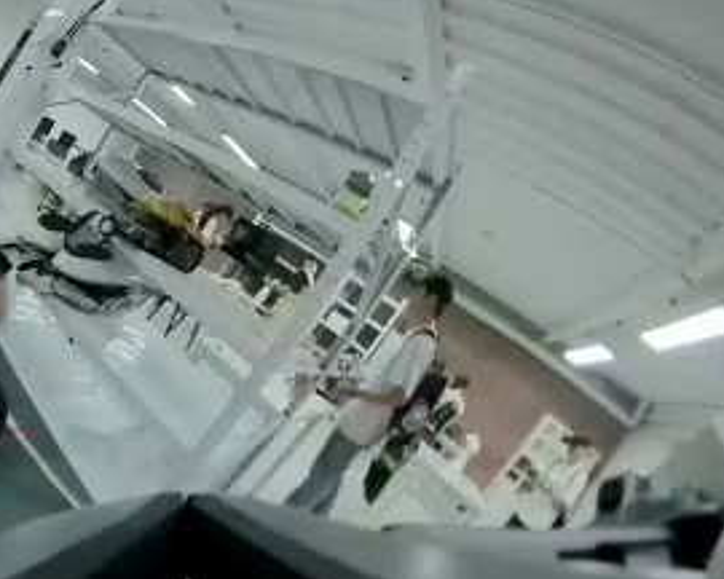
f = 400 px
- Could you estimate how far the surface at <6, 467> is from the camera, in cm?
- 80.2 centimetres
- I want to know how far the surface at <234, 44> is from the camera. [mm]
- 1327 millimetres
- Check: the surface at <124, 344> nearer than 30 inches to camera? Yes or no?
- no
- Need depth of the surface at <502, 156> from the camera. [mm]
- 3501 millimetres
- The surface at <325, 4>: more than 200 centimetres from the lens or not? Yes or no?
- yes
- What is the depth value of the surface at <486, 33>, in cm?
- 227.2 centimetres
